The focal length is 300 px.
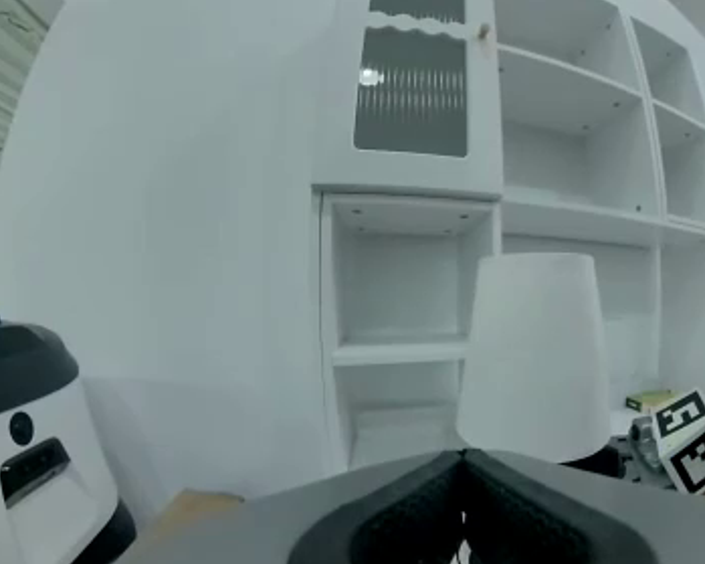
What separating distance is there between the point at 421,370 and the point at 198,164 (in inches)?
25.09

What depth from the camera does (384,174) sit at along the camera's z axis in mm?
449

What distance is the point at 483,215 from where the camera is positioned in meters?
0.47

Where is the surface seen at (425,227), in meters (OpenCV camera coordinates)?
(0.139, -0.111, 0.598)

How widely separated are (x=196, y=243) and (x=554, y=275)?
597 millimetres

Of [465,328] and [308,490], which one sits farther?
[465,328]

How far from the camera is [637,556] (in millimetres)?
26

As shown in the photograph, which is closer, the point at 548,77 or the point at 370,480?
the point at 370,480

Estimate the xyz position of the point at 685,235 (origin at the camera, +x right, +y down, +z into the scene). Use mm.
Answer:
(771, -145, 444)

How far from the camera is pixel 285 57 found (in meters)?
0.56

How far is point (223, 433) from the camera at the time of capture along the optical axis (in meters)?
0.57

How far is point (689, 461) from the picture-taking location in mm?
118

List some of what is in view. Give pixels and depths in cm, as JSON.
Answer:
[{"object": "lamp", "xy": [532, 344], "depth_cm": 21.2}]

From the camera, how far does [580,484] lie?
0.06m

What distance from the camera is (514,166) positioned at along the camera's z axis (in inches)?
26.58

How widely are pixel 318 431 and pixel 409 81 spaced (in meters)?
0.57

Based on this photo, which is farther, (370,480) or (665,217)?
(665,217)

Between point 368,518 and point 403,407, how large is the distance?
0.67 metres
